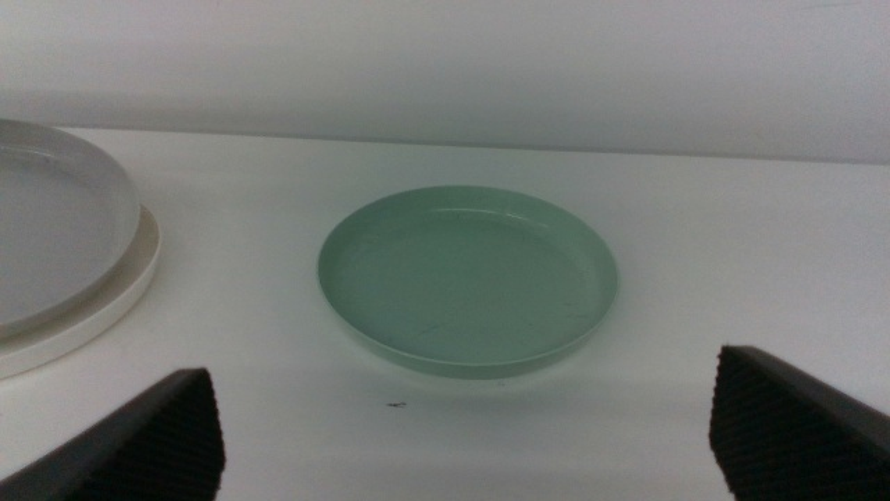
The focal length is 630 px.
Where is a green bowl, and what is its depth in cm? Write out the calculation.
Location: (469, 279)
Edge pixels: (319, 257), (609, 305)
Size in pixels = √((609 − 319)² + (305 − 257)²) = 294 px
Real size ≈ 18.8 cm
Depth = focal length × real size ÷ size in pixels = 630 × 18.8 ÷ 294 = 40.3 cm
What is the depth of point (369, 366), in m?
0.35
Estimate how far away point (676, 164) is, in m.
0.57
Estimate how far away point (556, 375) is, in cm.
35.0
